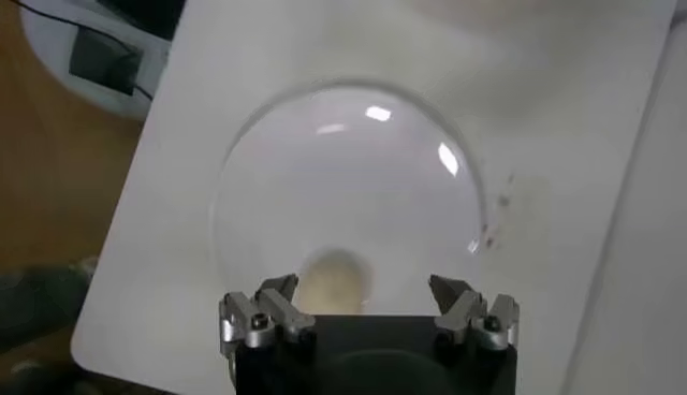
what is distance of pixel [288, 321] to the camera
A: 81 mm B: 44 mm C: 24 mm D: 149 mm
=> D
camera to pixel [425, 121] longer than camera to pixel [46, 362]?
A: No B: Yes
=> A
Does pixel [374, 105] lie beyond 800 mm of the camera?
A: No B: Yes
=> A
